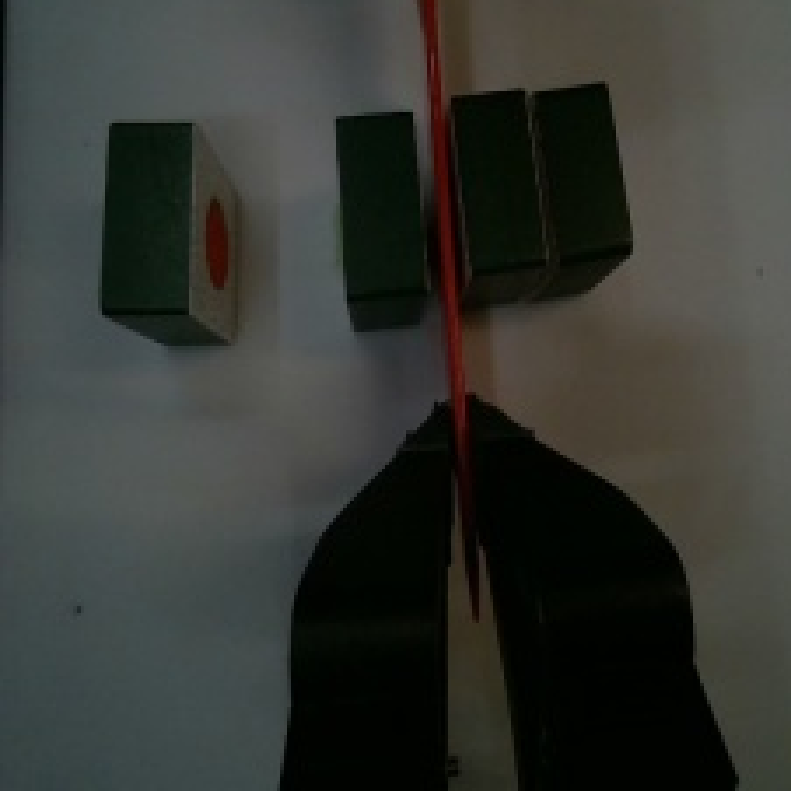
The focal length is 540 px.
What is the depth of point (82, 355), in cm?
13.9
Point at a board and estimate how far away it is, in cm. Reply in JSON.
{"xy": [211, 491], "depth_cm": 13.6}
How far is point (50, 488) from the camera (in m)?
0.134
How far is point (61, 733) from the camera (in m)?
0.127
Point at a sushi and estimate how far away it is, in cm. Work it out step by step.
Location: (530, 183)
Edges: (461, 187), (534, 179)
Span in pixels = √((534 − 461)² + (187 − 179)²) = 73 px
Real span ≈ 1.6 cm
Depth = focal length × real span ÷ span in pixels = 540 × 1.6 ÷ 73 = 11.8 cm
